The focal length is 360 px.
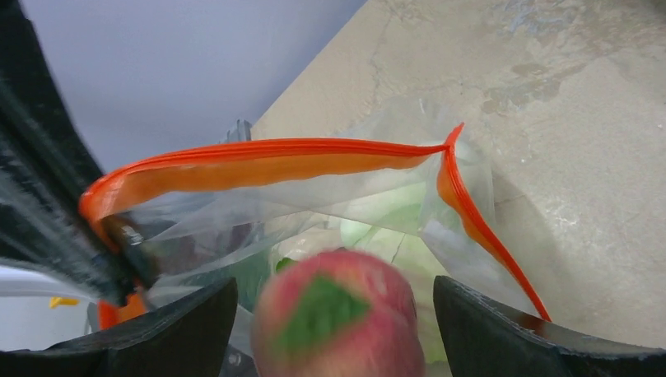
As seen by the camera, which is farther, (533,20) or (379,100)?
(379,100)

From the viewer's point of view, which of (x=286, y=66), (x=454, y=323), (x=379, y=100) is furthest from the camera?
(x=286, y=66)

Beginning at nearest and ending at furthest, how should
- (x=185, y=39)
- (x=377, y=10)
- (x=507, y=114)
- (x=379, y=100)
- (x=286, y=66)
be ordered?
1. (x=507, y=114)
2. (x=379, y=100)
3. (x=377, y=10)
4. (x=185, y=39)
5. (x=286, y=66)

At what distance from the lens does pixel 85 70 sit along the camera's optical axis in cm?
49.2

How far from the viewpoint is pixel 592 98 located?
24.1 centimetres

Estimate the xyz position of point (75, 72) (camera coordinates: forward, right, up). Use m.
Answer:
(0.490, -0.353, 0.159)

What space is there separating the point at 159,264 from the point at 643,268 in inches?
9.39

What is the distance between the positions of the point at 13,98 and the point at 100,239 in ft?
0.13

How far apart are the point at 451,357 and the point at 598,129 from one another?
0.20 metres

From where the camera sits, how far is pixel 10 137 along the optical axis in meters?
0.08

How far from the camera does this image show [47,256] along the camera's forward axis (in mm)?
92

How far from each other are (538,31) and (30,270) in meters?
0.35

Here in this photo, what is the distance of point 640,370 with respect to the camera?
0.148ft

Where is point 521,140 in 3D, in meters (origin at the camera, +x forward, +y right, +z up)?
(0.266, 0.142, 0.036)

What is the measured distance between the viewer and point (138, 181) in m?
0.09

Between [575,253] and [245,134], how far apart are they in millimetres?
490

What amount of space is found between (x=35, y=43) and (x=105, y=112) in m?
0.53

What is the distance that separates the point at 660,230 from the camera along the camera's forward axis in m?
0.19

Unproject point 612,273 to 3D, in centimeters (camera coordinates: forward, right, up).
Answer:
(19.9, 16.0, -4.9)

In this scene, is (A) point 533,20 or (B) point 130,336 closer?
(B) point 130,336

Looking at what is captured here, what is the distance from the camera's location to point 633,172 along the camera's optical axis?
210 millimetres

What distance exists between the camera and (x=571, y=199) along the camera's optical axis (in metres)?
0.23

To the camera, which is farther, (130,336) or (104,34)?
(104,34)
